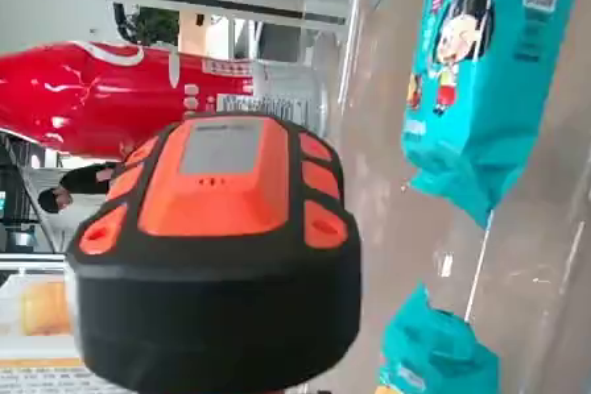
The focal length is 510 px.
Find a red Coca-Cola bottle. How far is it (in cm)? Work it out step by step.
Location: (81, 99)
Opposite edges: (96, 156), (103, 43)
Size in the image = √((103 − 96)² + (156 − 43)²) = 113 px
Real size ≈ 4.9 cm
Distance from the camera = focal length × real size ÷ size in the image = 510 × 4.9 ÷ 113 = 22.1 cm
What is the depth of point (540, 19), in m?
0.168
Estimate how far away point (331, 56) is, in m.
0.243
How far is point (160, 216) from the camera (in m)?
0.091
